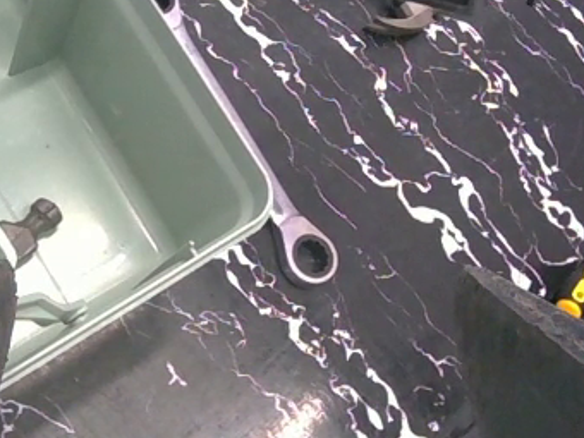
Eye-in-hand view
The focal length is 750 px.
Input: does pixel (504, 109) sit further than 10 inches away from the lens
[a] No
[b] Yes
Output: b
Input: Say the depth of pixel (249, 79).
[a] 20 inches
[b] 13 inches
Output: a
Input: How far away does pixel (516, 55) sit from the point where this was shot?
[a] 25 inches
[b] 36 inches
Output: a
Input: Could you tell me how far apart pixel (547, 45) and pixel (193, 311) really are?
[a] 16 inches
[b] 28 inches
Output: a
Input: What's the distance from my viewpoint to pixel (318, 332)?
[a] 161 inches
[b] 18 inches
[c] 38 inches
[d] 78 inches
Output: b
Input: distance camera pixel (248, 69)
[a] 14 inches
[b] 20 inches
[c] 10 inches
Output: b
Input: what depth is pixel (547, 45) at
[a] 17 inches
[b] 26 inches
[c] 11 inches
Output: b
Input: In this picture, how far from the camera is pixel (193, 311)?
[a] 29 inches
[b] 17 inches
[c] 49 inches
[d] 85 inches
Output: b
